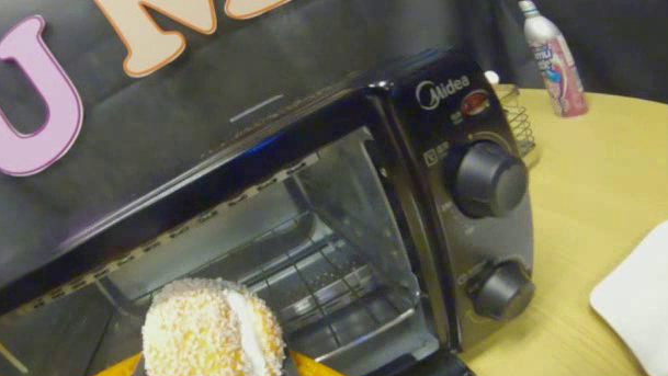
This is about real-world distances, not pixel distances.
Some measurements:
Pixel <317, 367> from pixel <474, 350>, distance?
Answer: 0.154 m
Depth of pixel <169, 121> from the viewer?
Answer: 0.568 m
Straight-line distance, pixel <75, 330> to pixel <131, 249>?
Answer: 0.177 m
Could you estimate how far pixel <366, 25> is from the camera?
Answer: 0.630 m
